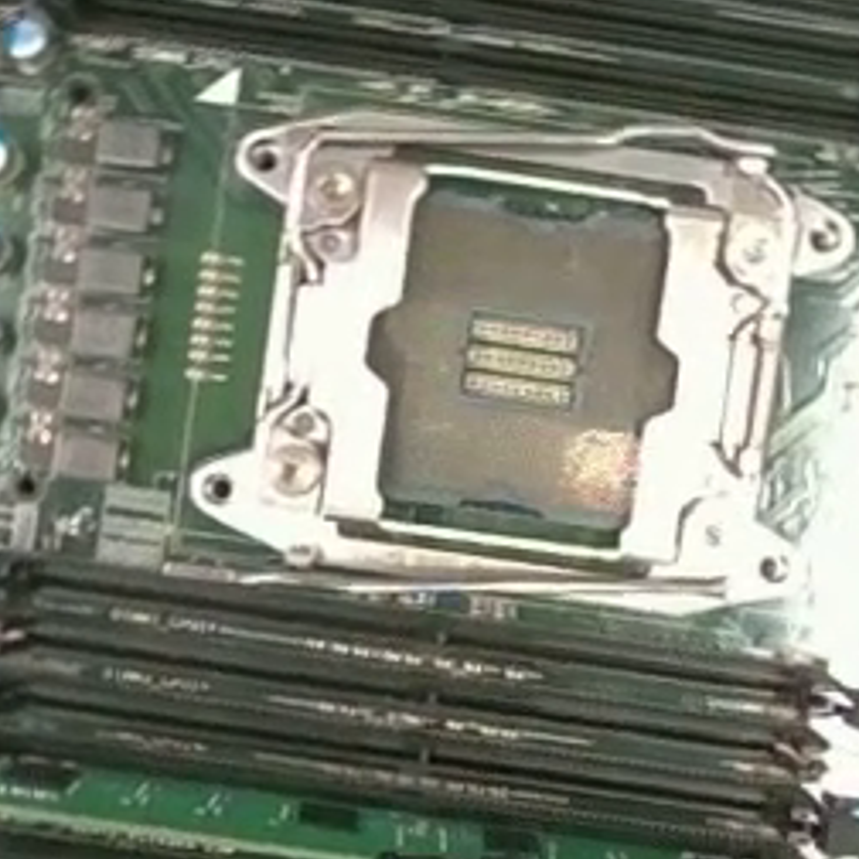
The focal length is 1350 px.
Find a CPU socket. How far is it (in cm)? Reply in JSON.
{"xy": [523, 325], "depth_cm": 22.5}
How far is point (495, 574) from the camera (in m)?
0.227
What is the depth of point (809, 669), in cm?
22.8
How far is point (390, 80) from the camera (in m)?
0.226
